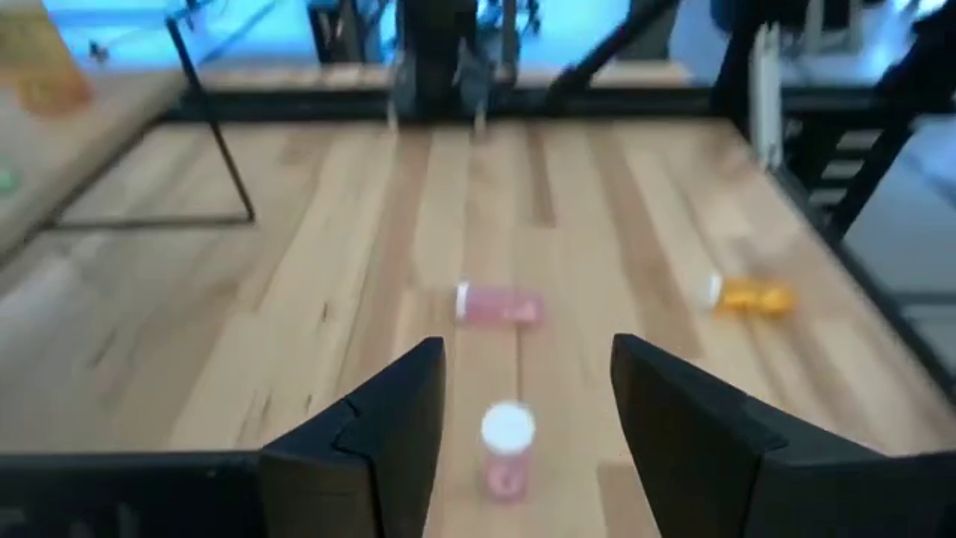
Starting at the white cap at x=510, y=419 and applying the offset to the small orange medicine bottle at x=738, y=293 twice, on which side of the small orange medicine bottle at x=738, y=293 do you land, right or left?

right

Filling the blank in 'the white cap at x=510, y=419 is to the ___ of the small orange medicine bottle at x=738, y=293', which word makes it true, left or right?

left

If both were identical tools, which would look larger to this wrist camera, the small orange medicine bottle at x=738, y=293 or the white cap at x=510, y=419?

the white cap

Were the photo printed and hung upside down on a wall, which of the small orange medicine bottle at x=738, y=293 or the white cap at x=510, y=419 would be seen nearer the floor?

the small orange medicine bottle

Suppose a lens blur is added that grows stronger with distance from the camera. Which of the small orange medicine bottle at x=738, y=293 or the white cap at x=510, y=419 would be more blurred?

the small orange medicine bottle

